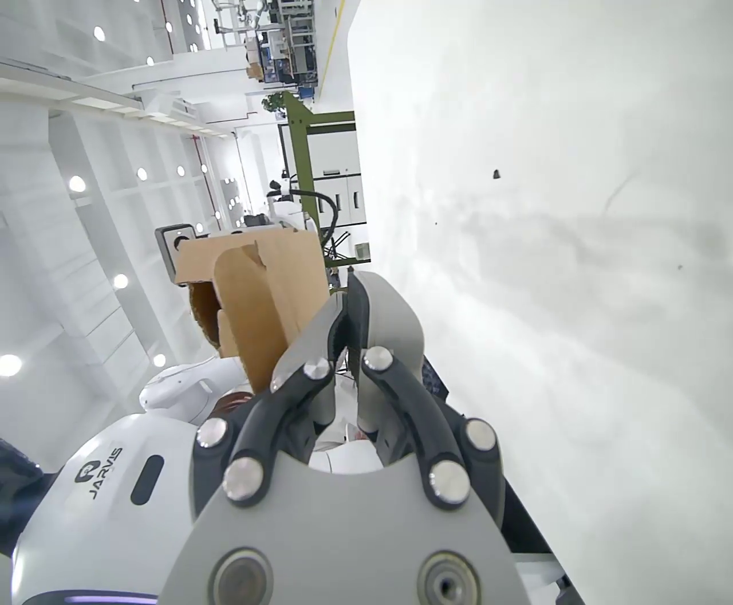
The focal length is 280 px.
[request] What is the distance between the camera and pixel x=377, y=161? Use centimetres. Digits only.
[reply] 50.6
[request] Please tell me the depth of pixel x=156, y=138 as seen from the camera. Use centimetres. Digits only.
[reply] 469.8
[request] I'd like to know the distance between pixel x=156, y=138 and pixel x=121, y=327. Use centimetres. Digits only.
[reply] 345.5
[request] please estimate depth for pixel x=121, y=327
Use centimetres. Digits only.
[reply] 389.3
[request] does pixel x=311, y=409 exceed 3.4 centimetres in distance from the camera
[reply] yes
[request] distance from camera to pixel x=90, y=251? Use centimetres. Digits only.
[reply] 357.4
